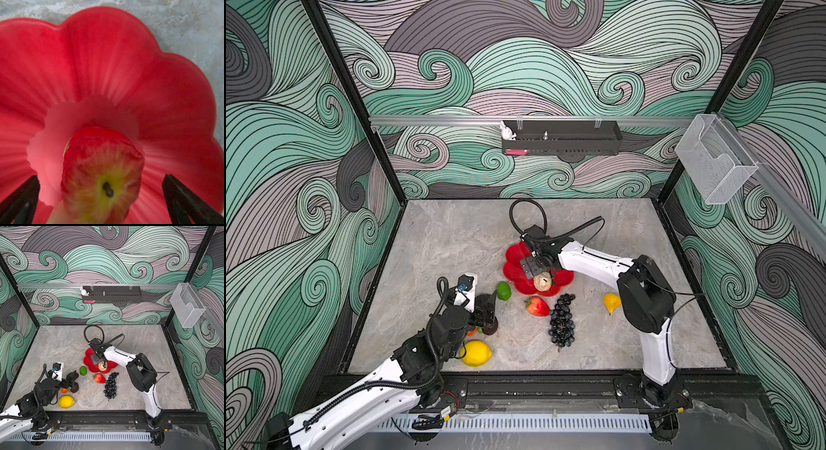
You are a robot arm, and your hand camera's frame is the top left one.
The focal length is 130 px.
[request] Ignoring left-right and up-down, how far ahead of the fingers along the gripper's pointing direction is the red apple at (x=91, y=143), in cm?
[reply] Roughly 0.8cm ahead of the tips.
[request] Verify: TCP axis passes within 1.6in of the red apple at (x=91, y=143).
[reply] Yes.
